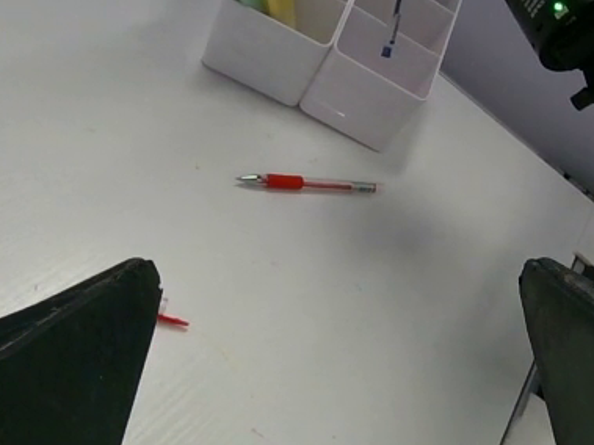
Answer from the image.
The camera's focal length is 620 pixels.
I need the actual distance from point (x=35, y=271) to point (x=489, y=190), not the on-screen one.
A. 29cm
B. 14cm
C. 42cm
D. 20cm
C. 42cm
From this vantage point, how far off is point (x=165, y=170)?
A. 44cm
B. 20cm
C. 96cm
A. 44cm
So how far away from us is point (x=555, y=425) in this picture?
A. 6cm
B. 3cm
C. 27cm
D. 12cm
D. 12cm
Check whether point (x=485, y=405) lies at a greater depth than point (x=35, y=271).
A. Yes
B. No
A. Yes
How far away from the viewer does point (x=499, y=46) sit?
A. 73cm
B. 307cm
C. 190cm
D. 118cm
A. 73cm
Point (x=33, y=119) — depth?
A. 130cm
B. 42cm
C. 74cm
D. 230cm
B. 42cm
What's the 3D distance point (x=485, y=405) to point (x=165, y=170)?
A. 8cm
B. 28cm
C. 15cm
B. 28cm
